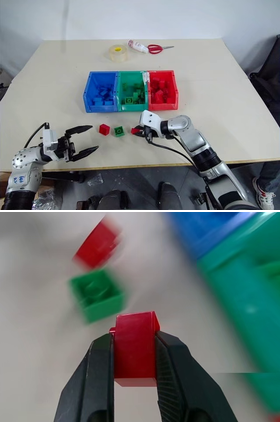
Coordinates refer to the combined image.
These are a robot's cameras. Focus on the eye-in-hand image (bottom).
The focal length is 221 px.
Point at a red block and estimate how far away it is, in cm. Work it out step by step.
Location: (136, 347)
Edges: (134, 313), (134, 386)
Size in pixels = 386 - 313 = 73 px
True size: about 3.2 cm
Depth = focal length * true size / size in pixels = 221 * 3.2 / 73 = 9.7 cm
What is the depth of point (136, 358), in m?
0.091
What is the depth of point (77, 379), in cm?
6.9
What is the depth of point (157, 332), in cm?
9.5
